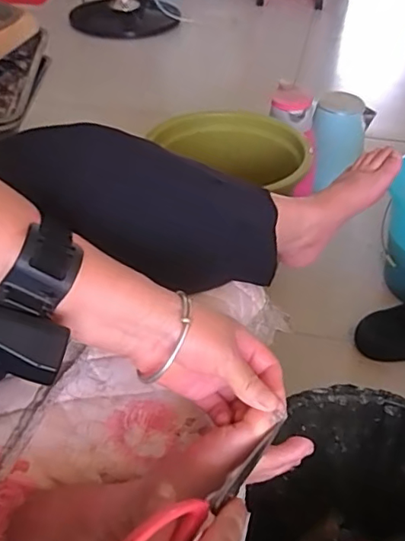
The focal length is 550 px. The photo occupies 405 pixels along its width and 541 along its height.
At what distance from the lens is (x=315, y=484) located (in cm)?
60.7

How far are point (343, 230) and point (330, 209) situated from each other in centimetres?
39.7

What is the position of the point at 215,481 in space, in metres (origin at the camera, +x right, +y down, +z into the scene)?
(0.009, 0.149, 0.373)

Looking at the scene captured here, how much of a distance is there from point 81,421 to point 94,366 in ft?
0.156

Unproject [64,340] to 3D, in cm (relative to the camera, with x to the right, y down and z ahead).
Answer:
(-8.2, 4.3, 33.6)

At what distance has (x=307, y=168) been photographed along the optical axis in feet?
3.166

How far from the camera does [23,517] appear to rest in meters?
0.378

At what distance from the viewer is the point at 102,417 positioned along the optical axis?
441 millimetres

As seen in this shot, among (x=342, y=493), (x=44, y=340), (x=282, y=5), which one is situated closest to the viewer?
(x=44, y=340)

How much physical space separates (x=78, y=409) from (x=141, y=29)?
6.910ft

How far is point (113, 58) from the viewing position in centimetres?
223.7

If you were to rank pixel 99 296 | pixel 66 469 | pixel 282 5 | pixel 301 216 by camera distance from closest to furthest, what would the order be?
pixel 99 296, pixel 66 469, pixel 301 216, pixel 282 5

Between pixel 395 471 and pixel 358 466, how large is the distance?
43mm

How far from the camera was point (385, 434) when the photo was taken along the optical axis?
56.6 cm

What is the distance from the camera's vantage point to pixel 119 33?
7.280ft

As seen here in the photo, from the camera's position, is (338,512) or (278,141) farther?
(278,141)

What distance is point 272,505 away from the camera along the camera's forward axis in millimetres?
580

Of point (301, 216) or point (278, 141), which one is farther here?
point (278, 141)

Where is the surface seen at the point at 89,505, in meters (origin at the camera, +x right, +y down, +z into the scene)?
(-0.077, 0.162, 0.371)

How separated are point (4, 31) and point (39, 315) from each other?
39.41 inches

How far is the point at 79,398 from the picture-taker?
1.451ft

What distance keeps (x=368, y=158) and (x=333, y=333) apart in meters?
0.338

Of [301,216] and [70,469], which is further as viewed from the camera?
[301,216]
